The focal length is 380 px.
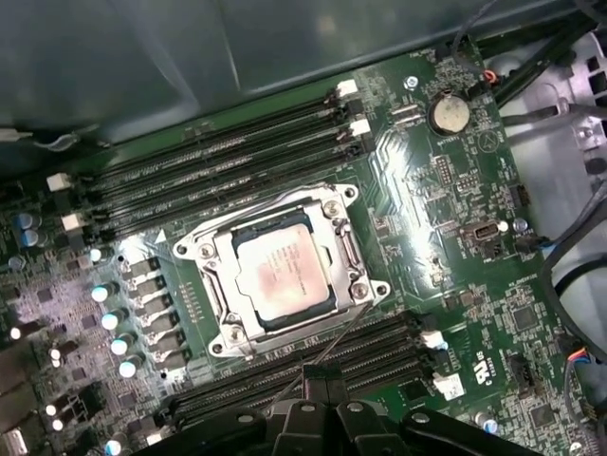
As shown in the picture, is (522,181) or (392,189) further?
(522,181)

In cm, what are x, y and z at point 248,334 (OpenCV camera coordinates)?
(-2.8, 5.4, 19.6)

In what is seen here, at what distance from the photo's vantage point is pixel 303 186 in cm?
19.8

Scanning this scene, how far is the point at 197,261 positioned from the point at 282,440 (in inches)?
4.82

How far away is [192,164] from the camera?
19.6 centimetres

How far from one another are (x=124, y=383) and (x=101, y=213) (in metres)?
0.090

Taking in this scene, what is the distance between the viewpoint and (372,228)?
0.677ft

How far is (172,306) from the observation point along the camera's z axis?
199 mm

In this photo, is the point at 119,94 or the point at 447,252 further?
the point at 447,252

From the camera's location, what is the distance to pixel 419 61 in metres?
0.207

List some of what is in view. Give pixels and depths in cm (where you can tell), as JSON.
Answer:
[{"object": "silver cpu cover", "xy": [226, 286], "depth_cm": 19.5}, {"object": "thin wire locking lever", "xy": [340, 334]}]

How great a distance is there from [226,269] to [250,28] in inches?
4.43

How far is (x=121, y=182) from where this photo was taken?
19.3 cm

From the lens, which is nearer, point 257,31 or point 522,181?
point 257,31

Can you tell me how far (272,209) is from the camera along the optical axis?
19.8 cm

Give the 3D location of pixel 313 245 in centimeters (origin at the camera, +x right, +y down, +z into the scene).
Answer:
(0.6, 0.7, 19.6)

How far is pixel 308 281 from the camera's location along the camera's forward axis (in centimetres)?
19.6

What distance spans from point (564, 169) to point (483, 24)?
10.1 centimetres
